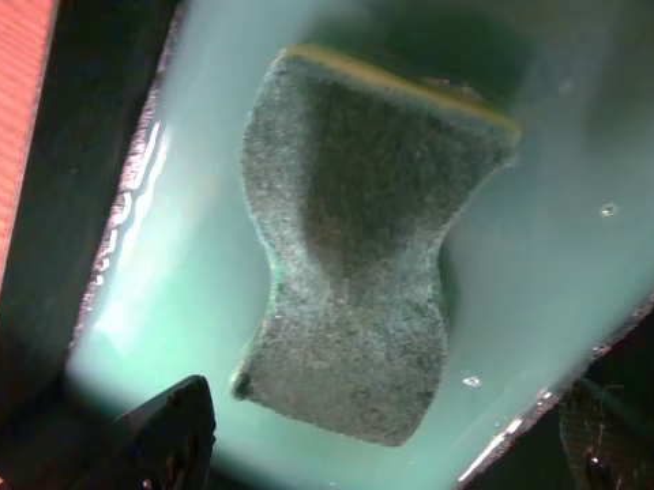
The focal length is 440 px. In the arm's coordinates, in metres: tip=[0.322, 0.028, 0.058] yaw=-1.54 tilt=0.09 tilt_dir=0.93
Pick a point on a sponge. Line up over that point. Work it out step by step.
Sponge: at (357, 257)
Where the gripper would land: (396, 284)
Offset right in the picture ≈ -0.013 m
Offset up in the picture ≈ 0.010 m
Picture right, in the arm's axes = (cos(yaw), sin(yaw)) = (cos(-1.54), sin(-1.54)) = (0.031, -1.000)
Picture up, in the arm's axes = (-sin(yaw), cos(yaw)) = (1.000, 0.031)
Move = offset right · picture right + offset up · picture up = -0.013 · (0.031, -1.000) + 0.010 · (1.000, 0.031) = (0.010, 0.013) m
New position = tip + move = (0.322, 0.028) + (0.010, 0.013) = (0.332, 0.041) m
Length of the move = √(0.010² + 0.013²) = 0.016 m
Lined up before the move (within 0.02 m)? 0.016 < 0.02, so yes
